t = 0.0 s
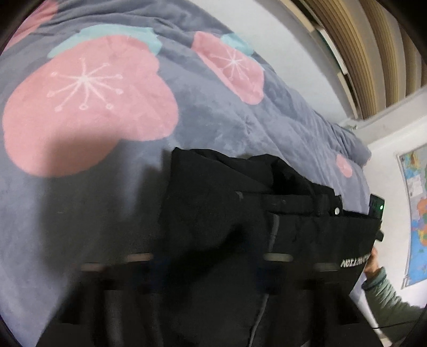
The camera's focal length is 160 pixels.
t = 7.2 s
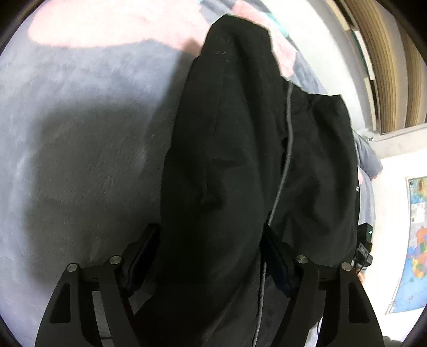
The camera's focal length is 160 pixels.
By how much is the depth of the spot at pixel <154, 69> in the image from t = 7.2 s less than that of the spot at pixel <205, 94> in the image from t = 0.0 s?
12.9 centimetres
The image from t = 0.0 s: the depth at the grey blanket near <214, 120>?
Approximately 22.8 centimetres
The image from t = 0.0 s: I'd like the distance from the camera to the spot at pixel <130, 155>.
Approximately 14.0 centimetres
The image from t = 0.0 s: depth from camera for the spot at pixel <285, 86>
Approximately 39.6 centimetres
